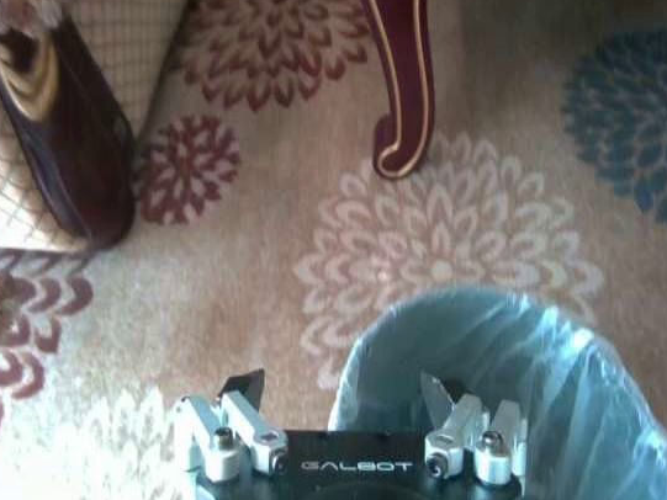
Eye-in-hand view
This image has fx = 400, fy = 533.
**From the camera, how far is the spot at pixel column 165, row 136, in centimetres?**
80.1 cm

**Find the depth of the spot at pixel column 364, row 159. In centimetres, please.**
72.1 cm

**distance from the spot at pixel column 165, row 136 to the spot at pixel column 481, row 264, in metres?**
0.623 m

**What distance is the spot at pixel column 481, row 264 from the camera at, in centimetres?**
60.7 cm

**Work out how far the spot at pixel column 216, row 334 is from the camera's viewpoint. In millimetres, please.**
601 mm

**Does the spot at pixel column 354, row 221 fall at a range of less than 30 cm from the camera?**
no

